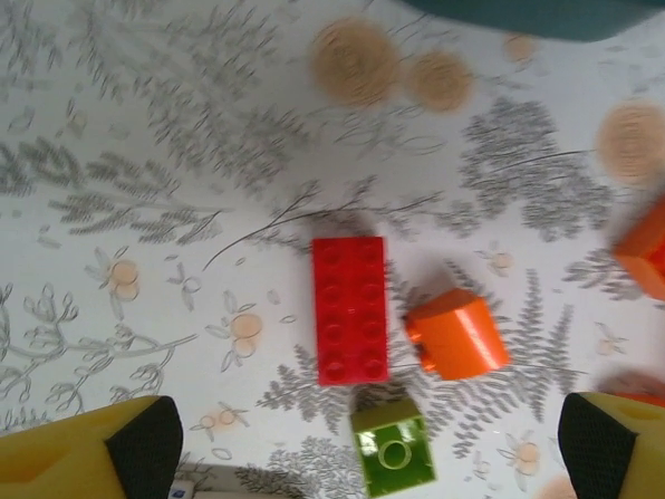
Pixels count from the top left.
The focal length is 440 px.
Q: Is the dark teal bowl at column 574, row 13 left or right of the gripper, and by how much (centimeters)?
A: It's 8.1 centimeters to the right.
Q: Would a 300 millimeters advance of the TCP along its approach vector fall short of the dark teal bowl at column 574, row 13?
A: no
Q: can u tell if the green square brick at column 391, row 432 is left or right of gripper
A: Should be right.
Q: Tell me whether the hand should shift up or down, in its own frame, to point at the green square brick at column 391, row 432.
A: It's down in the gripper's frame.
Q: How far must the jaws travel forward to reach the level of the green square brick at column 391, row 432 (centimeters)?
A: Roughly 6.7 centimeters.
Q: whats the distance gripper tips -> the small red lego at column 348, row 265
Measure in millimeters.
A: The small red lego at column 348, row 265 is 94 millimeters away.
